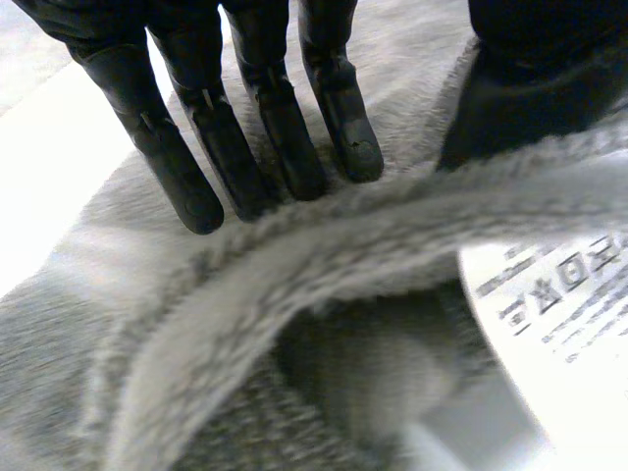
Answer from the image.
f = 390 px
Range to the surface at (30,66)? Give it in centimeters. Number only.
44.6
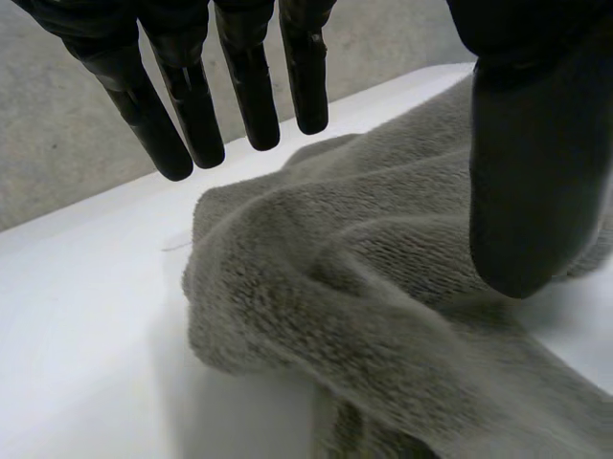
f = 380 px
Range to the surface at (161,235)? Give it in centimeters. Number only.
44.5
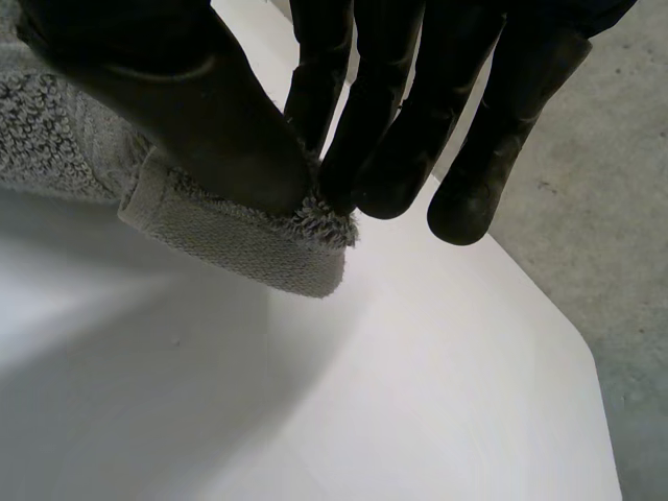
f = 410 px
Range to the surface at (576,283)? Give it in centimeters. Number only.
62.0
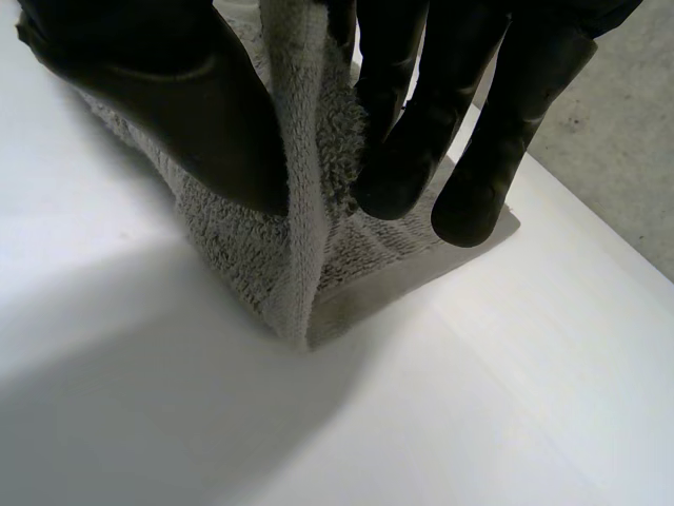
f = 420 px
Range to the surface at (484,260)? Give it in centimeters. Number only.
29.3
